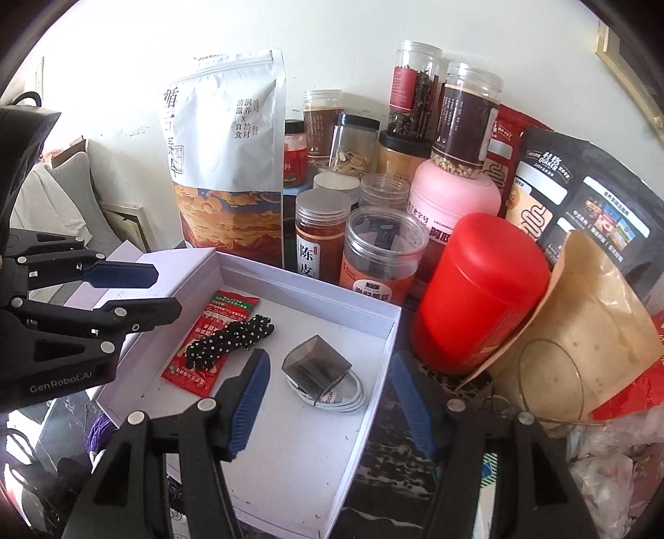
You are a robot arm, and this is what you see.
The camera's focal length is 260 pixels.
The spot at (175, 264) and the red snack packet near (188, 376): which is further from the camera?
the spot at (175, 264)
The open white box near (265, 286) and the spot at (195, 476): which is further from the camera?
the open white box near (265, 286)
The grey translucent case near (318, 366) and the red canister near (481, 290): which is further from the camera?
the grey translucent case
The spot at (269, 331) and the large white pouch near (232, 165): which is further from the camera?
the spot at (269, 331)
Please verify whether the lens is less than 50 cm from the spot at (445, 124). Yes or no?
yes
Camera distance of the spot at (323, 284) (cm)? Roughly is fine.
around 26 cm
